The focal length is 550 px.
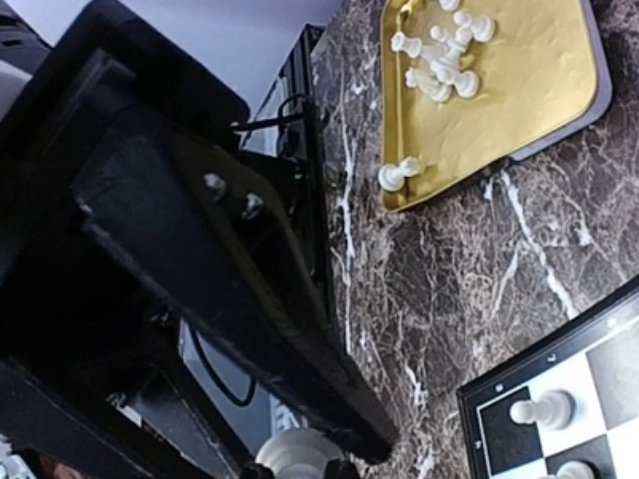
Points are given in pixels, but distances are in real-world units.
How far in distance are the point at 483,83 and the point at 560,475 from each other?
0.21 metres

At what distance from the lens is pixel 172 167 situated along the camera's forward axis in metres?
0.09

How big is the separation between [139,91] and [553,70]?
0.20 metres

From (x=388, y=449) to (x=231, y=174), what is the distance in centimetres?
6.9

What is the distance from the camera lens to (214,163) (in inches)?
4.60

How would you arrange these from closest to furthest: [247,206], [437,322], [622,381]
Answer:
[247,206] < [622,381] < [437,322]

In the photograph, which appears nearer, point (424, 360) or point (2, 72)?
point (2, 72)

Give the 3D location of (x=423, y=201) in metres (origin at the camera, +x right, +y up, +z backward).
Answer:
(0.060, 0.022, -0.313)

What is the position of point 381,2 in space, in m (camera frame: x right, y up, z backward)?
(0.054, 0.200, -0.431)

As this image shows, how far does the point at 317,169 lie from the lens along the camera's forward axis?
49.3 cm

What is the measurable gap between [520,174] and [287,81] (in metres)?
0.42

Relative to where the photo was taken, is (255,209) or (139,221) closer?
(139,221)

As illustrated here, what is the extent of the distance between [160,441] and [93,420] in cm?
1.7

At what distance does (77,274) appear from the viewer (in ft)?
0.37

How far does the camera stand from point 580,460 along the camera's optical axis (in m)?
0.17

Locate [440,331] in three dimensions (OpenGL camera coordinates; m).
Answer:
(0.067, -0.051, -0.294)

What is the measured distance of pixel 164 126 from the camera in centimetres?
9.4

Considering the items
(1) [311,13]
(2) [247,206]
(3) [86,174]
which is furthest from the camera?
(1) [311,13]

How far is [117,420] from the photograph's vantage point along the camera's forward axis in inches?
4.10

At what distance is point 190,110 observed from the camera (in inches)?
5.08

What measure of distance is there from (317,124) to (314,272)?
154 mm

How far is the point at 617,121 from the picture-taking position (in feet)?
0.67
